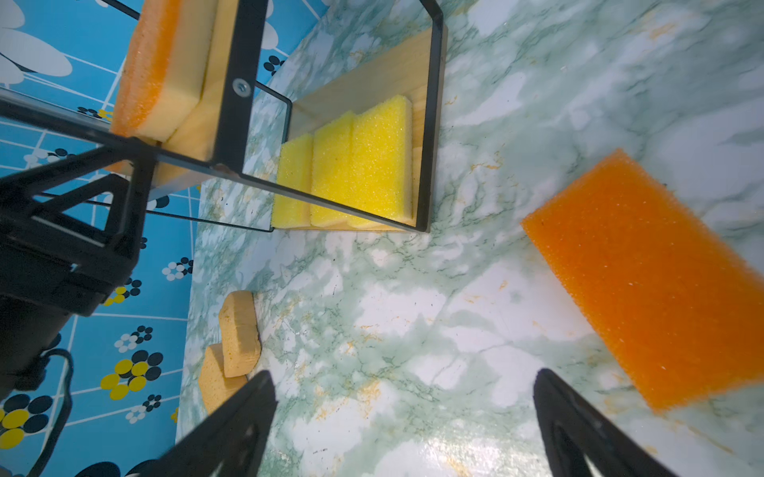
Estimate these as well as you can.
Operator: Please report the up or down distance, in the wrist camera image, between the gripper's pointing line and the yellow sponge near (383, 125).
Robot: up 5.8 cm
Operator: Could you estimate how far the orange sponge near (664, 290) is from the fingertips of the gripper?
Robot: 14.5 cm
Operator: Which way is the yellow sponge near (383, 125) from the fingertips, left or right, and how far?
Robot: left 1.6 cm
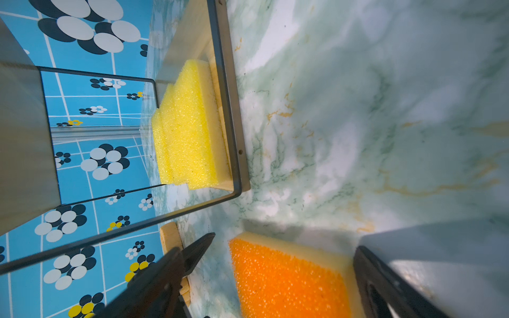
Operator: Please report the up or down distance, in the wrist camera image, between the gripper's pointing line and the orange sponge near (294, 281).
Robot: down 2.8 cm
Operator: Could you estimate how far the yellow sponge near (198, 167) is from the fingertips of the gripper?
Robot: 11.3 cm
Operator: Which way is the orange sponge near (294, 281) from the fingertips, left or right, and how far?
Robot: right 1.7 cm
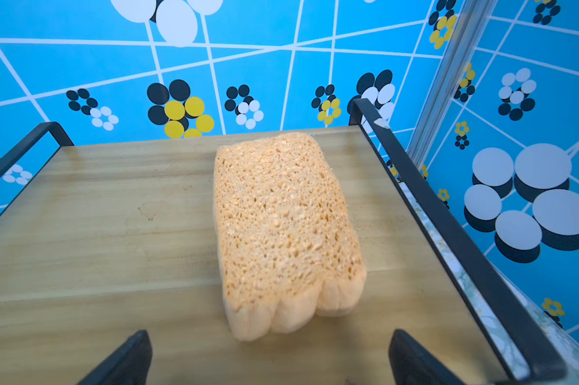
Operator: Please report the up or down distance, in the wrist camera image, between the gripper's pointing line and the tan sponge near (293, 270).
Robot: up 1.7 cm
Operator: Could you estimate how far the black frame bar near (545, 362) is from the fingertips of the gripper?
Robot: 9.6 cm
Operator: Which way is the tan sponge near (293, 270) from the fingertips, left or right, and how far?
Robot: right 1.1 cm
